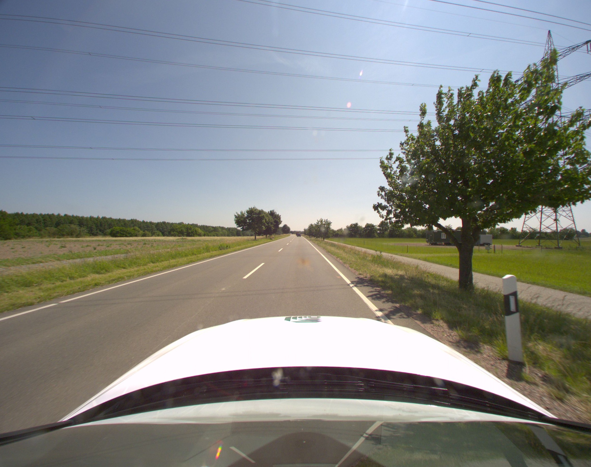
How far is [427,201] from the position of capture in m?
5.78

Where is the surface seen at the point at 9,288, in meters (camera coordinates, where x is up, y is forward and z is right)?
(-1.50, 6.02, -7.89)

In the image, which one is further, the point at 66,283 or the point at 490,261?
the point at 490,261

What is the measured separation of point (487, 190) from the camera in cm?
576

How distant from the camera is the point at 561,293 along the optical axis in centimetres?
880

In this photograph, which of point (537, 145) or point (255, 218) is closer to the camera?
point (537, 145)

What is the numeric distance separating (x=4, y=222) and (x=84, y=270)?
101 m

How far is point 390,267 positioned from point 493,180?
5144 mm

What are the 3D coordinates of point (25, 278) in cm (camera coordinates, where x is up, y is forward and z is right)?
(-137, 658, -817)

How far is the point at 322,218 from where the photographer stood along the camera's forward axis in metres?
54.3

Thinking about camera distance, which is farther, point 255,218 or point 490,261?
point 255,218

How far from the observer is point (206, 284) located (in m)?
6.79

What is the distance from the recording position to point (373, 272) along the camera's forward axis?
866cm

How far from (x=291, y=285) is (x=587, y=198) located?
287 inches

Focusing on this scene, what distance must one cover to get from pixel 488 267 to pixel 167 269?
20164 mm

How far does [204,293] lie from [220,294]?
17.7 inches

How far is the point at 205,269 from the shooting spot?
32.2 ft

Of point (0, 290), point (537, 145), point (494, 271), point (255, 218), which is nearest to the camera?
point (537, 145)

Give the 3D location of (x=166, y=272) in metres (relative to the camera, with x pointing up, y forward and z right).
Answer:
(-1.63, 9.16, -5.53)

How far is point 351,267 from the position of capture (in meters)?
10.0

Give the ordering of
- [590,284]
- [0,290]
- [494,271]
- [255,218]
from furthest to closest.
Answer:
[255,218]
[494,271]
[590,284]
[0,290]

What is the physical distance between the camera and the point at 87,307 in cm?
474

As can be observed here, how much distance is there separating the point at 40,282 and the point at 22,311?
10.2 feet
